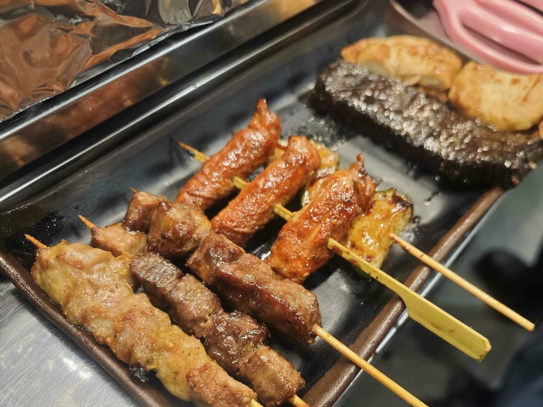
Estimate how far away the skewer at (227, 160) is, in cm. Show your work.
Endpoints: (276, 115), (195, 206)
Real span ≈ 5.8 cm
Apparent span = √((276 − 195)² + (206 − 115)²) = 122 px
Focal length ≈ 470 px
Depth = focal length × real span ÷ apparent span = 470 × 5.8 ÷ 122 = 22.3 cm
